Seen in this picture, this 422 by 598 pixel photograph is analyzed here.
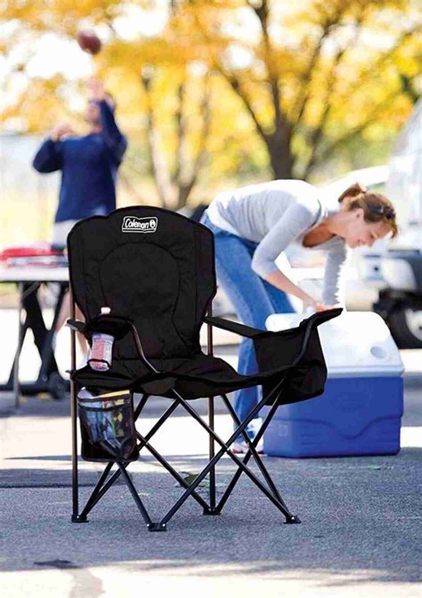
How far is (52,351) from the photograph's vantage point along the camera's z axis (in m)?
14.8

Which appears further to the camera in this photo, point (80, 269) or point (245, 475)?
point (245, 475)

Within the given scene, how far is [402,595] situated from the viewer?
6546 mm

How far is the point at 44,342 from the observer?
14909 mm

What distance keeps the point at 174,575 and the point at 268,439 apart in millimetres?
4273

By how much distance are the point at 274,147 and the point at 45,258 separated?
1924 centimetres

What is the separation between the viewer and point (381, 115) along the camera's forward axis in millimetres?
33920

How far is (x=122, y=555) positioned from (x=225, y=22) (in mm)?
23335

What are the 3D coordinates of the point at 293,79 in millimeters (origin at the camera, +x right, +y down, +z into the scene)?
(1182, -3151, 31965)

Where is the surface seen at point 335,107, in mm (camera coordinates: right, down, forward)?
(1844, -2834, 32879)

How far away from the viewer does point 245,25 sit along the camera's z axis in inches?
1201

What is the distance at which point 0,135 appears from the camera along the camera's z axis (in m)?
36.5

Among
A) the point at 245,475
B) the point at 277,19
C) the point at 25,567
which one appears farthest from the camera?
the point at 277,19

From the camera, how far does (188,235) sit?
890 cm

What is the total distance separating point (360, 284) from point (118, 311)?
36.4 feet

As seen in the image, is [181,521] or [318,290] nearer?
[181,521]

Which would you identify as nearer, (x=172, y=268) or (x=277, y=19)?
(x=172, y=268)

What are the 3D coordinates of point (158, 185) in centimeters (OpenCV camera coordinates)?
(-92, -200, 3913)

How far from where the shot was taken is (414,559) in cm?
731

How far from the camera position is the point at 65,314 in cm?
1525

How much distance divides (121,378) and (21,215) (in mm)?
30639

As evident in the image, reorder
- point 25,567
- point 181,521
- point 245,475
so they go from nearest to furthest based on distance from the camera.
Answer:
point 25,567 → point 181,521 → point 245,475

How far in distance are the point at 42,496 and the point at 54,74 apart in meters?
24.5
